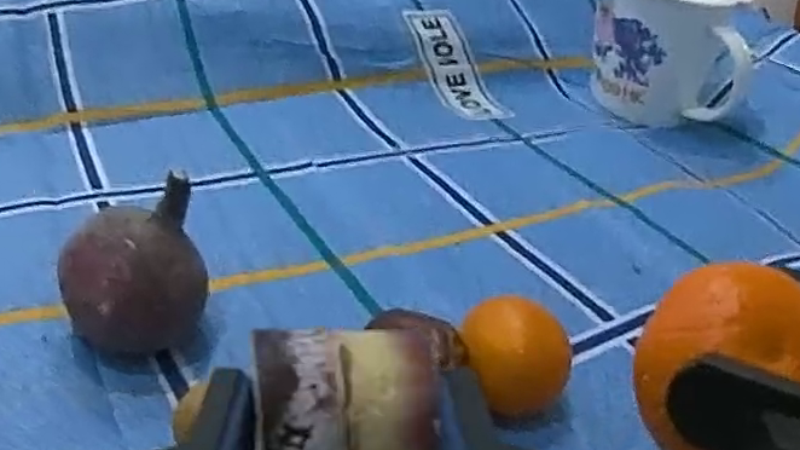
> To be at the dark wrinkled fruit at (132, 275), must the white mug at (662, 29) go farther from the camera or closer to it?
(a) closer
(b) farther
a
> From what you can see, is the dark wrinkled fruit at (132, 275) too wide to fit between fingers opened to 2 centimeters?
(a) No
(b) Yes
b
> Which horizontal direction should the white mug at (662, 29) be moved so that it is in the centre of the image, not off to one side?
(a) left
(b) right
a
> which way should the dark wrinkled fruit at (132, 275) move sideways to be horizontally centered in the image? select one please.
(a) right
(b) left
a
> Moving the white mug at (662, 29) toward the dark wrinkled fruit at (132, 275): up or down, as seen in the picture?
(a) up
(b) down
b
